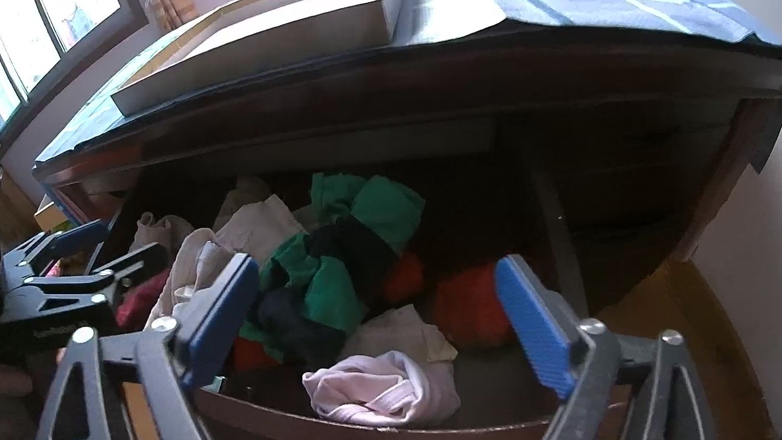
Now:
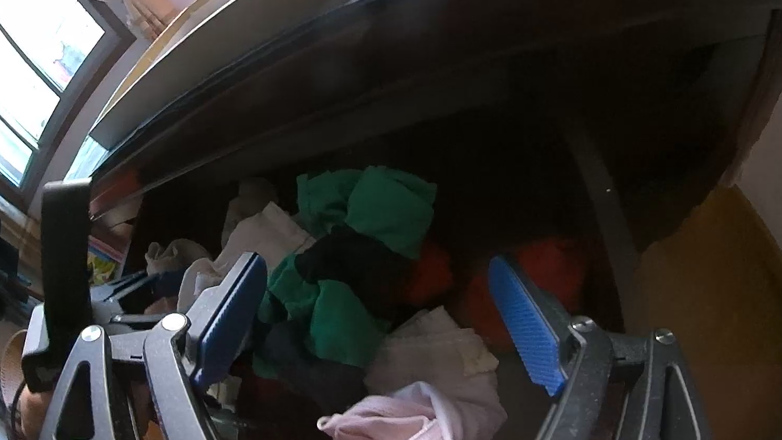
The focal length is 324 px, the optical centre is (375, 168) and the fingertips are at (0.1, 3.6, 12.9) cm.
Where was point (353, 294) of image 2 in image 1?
[347, 273]
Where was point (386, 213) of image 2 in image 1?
[386, 211]
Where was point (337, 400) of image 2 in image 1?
[323, 358]
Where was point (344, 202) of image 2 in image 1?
[349, 200]
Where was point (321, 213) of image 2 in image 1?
[330, 205]
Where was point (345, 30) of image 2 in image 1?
[374, 68]
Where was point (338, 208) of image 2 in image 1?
[344, 204]
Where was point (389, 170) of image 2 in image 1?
[390, 180]
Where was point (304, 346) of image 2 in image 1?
[298, 310]
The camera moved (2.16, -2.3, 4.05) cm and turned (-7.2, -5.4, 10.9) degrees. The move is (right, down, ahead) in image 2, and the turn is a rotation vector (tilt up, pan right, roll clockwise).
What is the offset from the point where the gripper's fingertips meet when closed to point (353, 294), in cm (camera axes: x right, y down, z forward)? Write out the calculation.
In image 1: (347, 273)
Lens distortion: small
Without the rotation = (347, 273) rotated by (7.2, 5.4, -10.9) degrees = (394, 230)
Parallax in y = 230 − 294 = -64 px
Pixels from centre = 230 − 168 = 62 px
Depth = (focal length × move down − pixels from centre × move ahead) / parallax = (324 × (-2.3) − 62 × 4.05) / (-64) = (-745.2 − 251.1) / (-64) = -996.3 / (-64) = 15.6 cm
Right of the camera ≈ -1.1 cm
Down from the camera ≈ 6.4 cm
Offset = (right, down, depth) − fingertips = (-1.1, 6.4, 15.6) − (0.1, 3.6, 12.9) = (-1.2, 2.8, 2.7) cm
Would the fingertips close on that exact spot? no
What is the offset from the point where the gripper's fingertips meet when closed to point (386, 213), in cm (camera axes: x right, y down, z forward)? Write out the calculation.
In image 1: (386, 211)
Lens distortion: small
Without the rotation = (386, 211) rotated by (7.2, 5.4, -10.9) degrees = (421, 165)
Parallax in y = 165 − 213 = -48 px
Pixels from centre = 165 − 168 = -3 px
Depth = (focal length × move down − pixels from centre × move ahead) / parallax = (324 × (-2.3) − (-3) × 4.05) / (-48) = (-745.2 − (-12.15)) / (-48) = -733.05 / (-48) = 15.3 cm
Right of the camera = (x − centre x) × depth / focal length = (386 − 375) × 15.3 / 324 = 0.5 cm
Down from the camera = (y − centre y) × depth / focal length = (213 − 168) × 15.3 / 324 = 2.1 cm
Offset = (right, down, depth) − fingertips = (0.5, 2.1, 15.3) − (0.1, 3.6, 12.9) = (0.4, -1.5, 2.4) cm
Would the fingertips close on that exact spot? no
